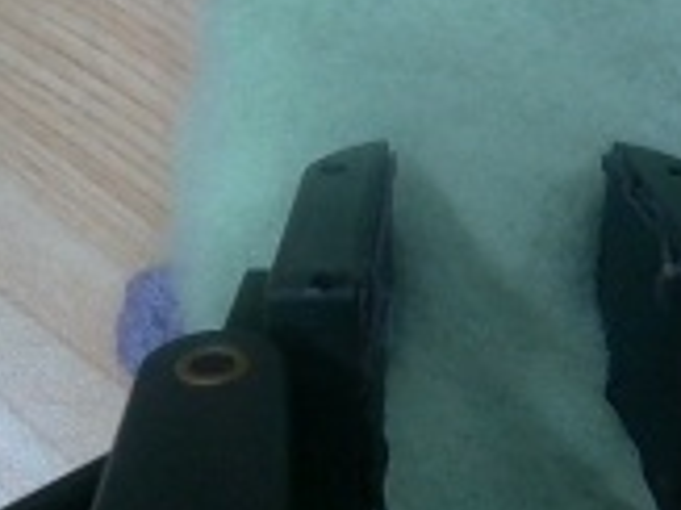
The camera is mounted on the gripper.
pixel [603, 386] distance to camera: 0.086 meters
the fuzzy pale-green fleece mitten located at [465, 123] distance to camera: 0.091 meters
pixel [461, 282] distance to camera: 0.089 meters
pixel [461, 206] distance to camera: 0.090 meters
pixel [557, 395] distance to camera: 0.087 meters
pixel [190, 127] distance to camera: 0.127 meters
